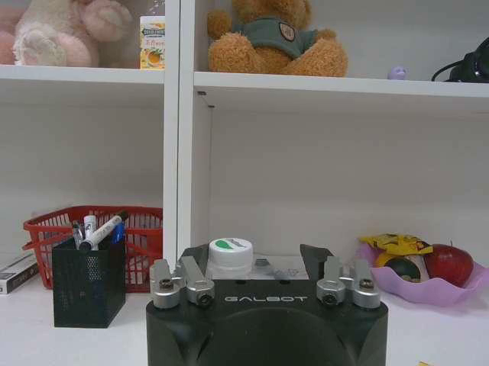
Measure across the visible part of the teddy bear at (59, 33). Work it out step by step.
Actual size ≈ 16.0 cm
Opposite edges: (15, 33), (125, 33)
Apparent size = 125 - 15 = 110 px
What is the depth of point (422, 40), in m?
0.609
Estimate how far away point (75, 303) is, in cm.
39.5
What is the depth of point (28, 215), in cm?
65.2
